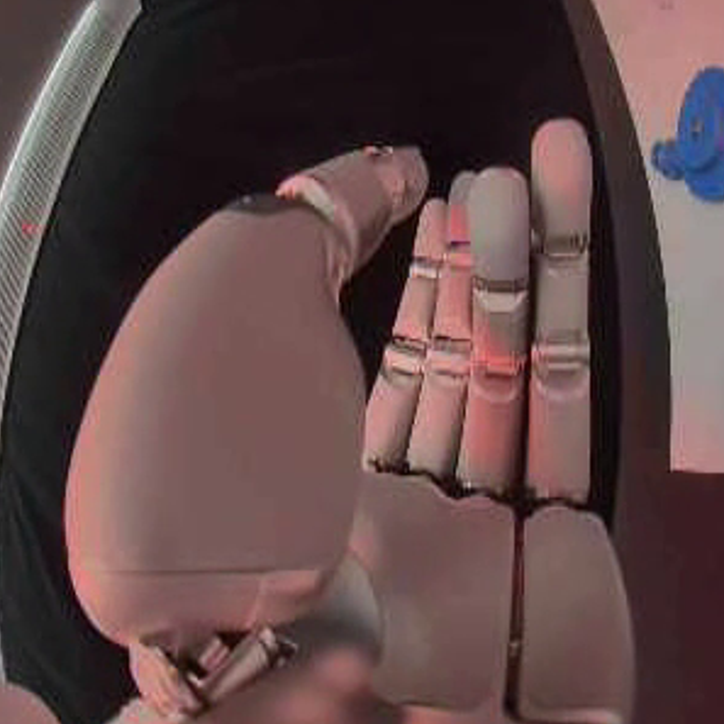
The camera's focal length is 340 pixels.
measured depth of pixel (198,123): 70 centimetres
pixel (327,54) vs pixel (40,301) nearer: pixel (327,54)
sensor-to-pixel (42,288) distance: 94 centimetres
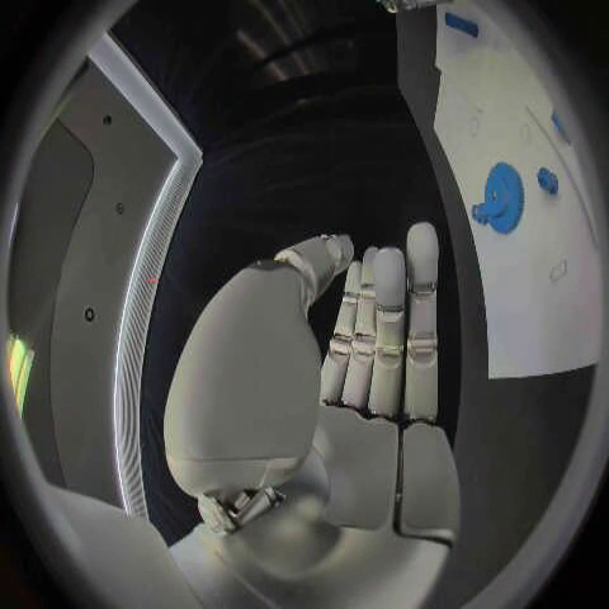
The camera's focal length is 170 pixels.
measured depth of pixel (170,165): 101 centimetres
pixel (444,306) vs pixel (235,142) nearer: pixel (444,306)
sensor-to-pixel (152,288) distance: 115 centimetres
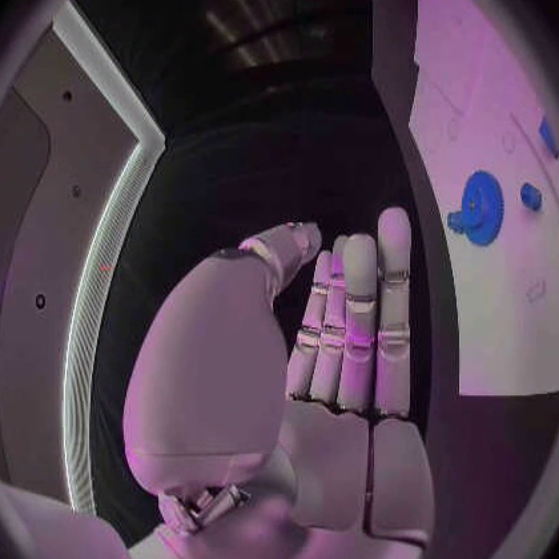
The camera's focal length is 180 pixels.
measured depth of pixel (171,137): 128 centimetres
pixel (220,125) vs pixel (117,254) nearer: pixel (220,125)
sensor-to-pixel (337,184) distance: 55 centimetres
